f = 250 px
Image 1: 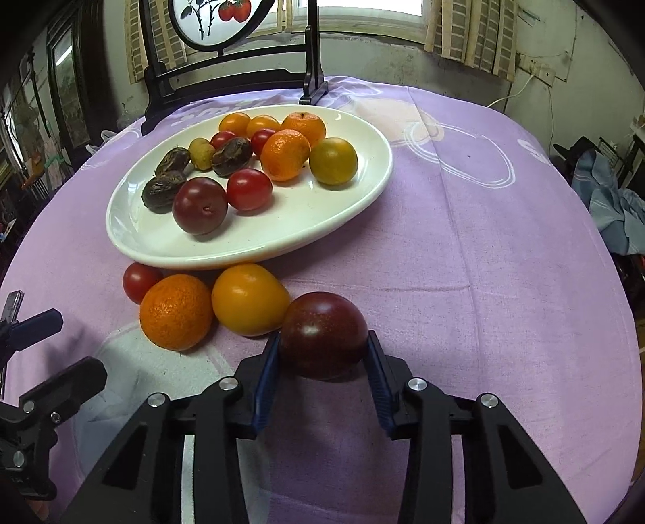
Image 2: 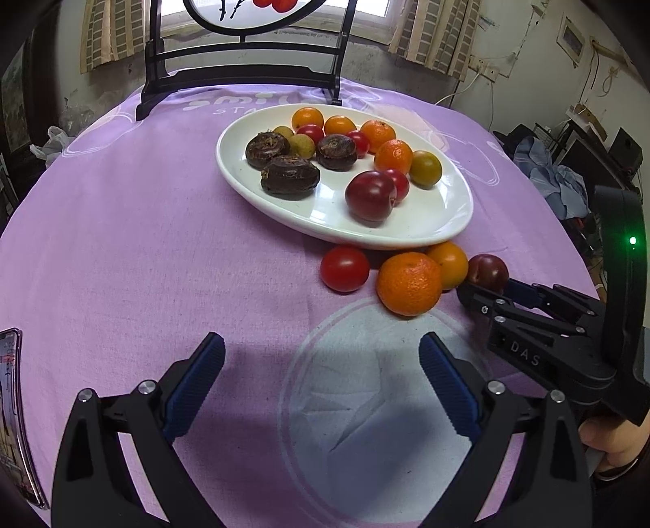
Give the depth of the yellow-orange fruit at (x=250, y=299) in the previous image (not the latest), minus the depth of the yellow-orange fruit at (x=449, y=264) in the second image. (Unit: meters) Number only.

-0.051

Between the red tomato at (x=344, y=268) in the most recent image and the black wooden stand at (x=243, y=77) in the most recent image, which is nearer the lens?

red tomato

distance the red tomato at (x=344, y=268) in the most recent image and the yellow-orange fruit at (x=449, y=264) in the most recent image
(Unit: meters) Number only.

0.078

